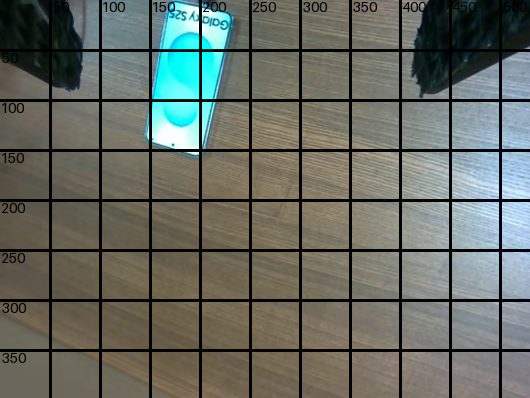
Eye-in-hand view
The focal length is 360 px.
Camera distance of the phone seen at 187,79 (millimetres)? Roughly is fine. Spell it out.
three hundred sixty-five millimetres

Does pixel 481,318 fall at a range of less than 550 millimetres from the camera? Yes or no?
yes

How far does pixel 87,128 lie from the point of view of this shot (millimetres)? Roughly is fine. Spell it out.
four hundred thirteen millimetres

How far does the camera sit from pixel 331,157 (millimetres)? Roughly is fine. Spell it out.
three hundred fifty-nine millimetres

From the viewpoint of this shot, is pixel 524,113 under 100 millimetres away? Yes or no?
no

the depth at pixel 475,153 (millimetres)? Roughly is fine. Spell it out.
three hundred thirty-one millimetres

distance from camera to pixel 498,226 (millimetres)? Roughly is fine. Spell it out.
three hundred forty millimetres

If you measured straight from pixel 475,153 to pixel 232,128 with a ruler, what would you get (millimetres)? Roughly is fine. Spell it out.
two hundred twenty-nine millimetres

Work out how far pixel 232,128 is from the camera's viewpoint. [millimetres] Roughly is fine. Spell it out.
three hundred seventy-four millimetres

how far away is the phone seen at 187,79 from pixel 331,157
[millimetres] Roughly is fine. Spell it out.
one hundred sixty-eight millimetres

